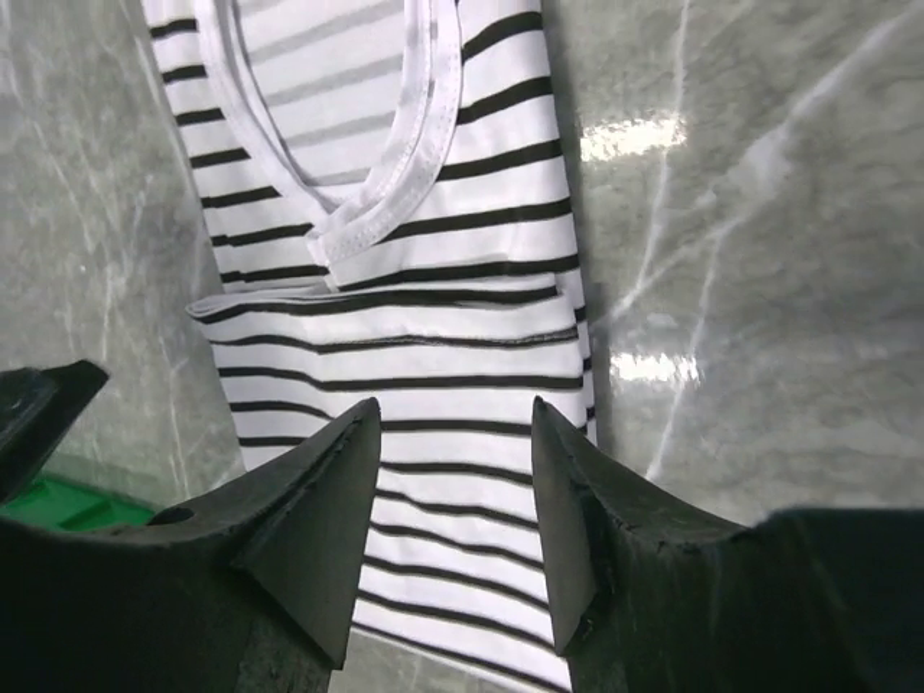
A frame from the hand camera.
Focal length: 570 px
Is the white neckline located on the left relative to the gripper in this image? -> Yes.
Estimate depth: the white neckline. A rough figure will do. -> Around 22 centimetres.
